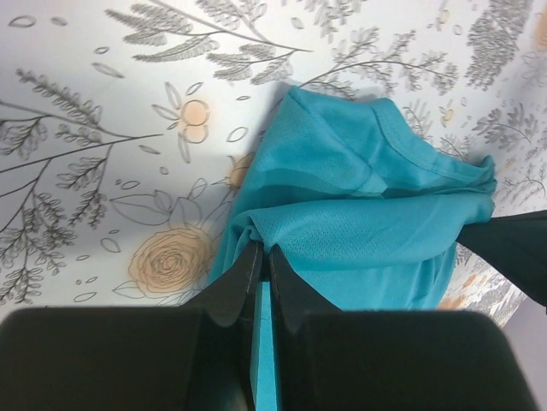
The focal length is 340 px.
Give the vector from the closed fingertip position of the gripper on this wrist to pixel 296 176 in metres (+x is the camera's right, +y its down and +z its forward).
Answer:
(0.016, -0.034, 0.017)

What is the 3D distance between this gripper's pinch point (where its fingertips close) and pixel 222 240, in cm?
2.6

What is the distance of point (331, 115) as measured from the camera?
0.157 metres

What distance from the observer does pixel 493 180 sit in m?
0.270

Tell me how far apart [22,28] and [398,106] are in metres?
0.171

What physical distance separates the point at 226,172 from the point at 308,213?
0.140ft

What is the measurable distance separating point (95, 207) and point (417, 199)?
18.2cm

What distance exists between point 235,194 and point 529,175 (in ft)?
1.097

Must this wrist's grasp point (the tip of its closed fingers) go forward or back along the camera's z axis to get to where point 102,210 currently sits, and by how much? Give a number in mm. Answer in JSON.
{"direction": "back", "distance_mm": 19}

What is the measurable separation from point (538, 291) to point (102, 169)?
0.298 metres

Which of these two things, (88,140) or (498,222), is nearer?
(88,140)

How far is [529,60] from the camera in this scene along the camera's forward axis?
23.1 cm

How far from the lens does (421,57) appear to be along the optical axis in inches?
6.96

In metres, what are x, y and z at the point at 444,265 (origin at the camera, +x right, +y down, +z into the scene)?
(0.148, 0.047, 0.277)

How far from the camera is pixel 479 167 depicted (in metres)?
0.271

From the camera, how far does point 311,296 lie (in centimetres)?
8.5

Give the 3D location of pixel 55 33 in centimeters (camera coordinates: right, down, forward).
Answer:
(-6.2, -5.1, 9.7)

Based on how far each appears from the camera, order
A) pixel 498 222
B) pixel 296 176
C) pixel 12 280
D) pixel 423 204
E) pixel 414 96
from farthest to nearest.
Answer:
1. pixel 498 222
2. pixel 423 204
3. pixel 414 96
4. pixel 296 176
5. pixel 12 280

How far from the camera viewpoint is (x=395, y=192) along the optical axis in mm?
213

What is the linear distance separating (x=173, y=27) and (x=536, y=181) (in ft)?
1.320

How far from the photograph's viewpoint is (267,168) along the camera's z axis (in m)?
0.156

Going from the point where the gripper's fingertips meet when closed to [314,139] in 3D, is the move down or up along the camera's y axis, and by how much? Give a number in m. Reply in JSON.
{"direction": "up", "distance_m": 0.050}

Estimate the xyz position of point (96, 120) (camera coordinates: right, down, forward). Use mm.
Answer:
(-58, -30, 114)

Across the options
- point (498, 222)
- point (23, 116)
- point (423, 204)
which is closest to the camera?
point (23, 116)

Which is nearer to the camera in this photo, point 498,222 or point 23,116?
point 23,116

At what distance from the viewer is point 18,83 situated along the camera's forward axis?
98 mm
